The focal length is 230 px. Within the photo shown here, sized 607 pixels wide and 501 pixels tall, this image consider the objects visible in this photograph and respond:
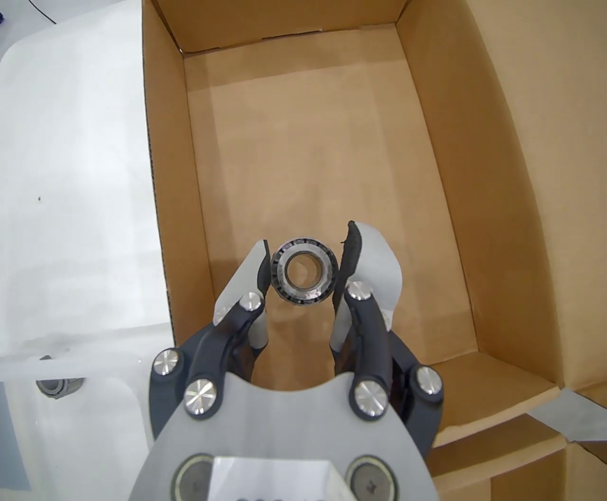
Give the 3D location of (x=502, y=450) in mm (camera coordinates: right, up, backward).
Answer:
(119, -118, -111)

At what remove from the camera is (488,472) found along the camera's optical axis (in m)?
0.106

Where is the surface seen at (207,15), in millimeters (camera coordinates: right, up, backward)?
(-67, 176, -165)

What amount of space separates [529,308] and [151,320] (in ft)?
0.869

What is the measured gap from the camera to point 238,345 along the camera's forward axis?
3.04 inches

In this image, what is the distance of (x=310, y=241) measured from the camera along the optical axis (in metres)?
0.119

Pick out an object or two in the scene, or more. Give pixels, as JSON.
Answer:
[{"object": "bearing", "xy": [303, 272]}]

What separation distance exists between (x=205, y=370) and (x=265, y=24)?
247 millimetres

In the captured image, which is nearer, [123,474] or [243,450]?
[243,450]

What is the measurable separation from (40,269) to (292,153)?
9.54 inches

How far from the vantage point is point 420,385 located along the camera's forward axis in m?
0.063

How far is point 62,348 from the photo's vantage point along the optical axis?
18.0cm

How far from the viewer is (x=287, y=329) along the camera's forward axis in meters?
0.175

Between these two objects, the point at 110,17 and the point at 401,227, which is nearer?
the point at 401,227

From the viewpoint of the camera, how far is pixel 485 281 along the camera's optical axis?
0.155 m

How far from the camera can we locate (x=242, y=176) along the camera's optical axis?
185 millimetres

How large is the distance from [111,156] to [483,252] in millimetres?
309

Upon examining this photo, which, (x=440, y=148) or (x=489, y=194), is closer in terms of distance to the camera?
(x=489, y=194)
